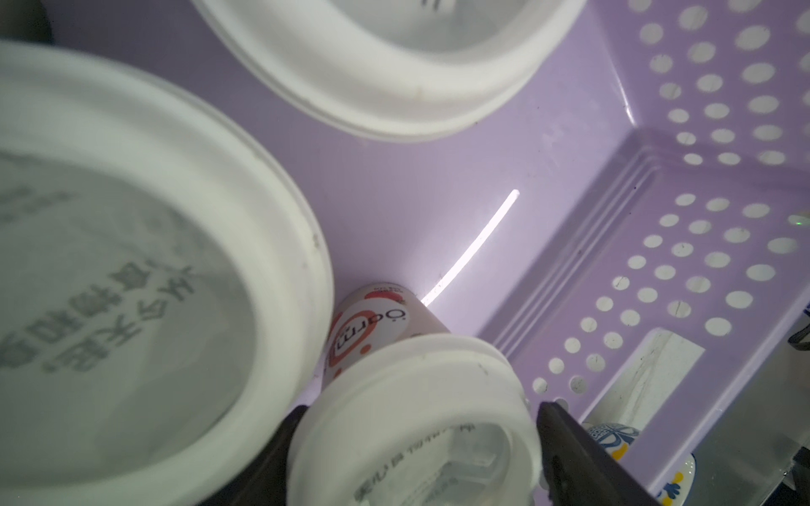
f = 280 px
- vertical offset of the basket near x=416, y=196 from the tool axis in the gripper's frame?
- 0.052 meters up
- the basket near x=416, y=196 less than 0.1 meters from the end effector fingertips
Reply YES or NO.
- YES
